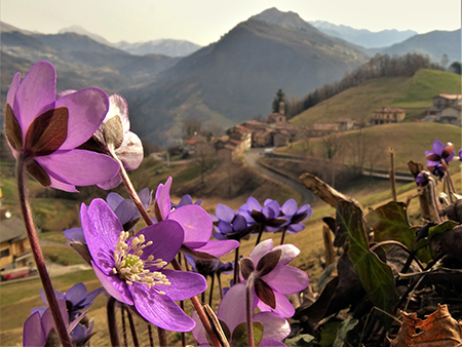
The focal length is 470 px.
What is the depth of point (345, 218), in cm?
8.4
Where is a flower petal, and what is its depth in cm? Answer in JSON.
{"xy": [79, 166], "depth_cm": 7.9}
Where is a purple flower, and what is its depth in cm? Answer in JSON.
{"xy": [141, 266], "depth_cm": 7.9}
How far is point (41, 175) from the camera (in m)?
0.079
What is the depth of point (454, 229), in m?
0.083
